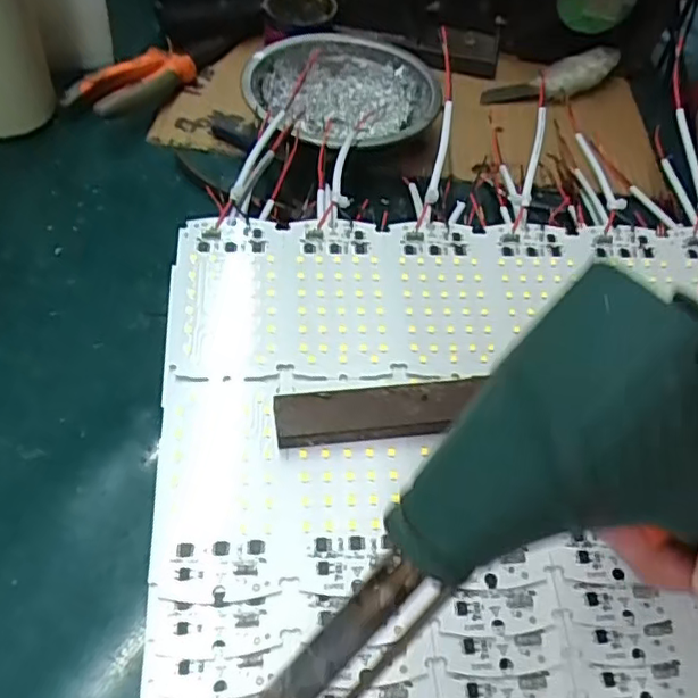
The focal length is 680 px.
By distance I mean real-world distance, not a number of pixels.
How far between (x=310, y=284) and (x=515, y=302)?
0.099 m

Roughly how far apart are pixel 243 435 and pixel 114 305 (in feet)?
0.424

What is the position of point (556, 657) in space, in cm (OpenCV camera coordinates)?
(7.5, 11.2, 24.8)

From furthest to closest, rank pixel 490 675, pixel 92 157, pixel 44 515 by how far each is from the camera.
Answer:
1. pixel 92 157
2. pixel 44 515
3. pixel 490 675

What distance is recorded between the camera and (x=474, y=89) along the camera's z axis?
52.6 centimetres

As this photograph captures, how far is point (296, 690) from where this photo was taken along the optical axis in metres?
0.187

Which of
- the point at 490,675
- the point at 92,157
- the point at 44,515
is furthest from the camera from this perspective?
the point at 92,157

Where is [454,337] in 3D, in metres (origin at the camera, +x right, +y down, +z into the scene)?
(0.048, -0.006, 0.315)

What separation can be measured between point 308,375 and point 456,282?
8.9cm

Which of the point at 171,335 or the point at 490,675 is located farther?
the point at 171,335

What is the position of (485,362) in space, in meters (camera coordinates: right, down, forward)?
(0.062, 0.006, 0.308)

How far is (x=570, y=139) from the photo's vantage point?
0.431 meters

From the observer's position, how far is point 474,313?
32.3cm

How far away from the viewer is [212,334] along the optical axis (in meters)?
0.300

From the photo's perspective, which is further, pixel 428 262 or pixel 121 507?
pixel 428 262

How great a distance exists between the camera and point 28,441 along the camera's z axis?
1.016 feet

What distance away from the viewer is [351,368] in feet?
0.988

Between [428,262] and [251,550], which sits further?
[428,262]

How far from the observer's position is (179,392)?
0.939ft

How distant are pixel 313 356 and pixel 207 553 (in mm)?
95

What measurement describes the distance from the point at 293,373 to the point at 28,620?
140mm

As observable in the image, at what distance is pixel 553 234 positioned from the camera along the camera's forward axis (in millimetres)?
356
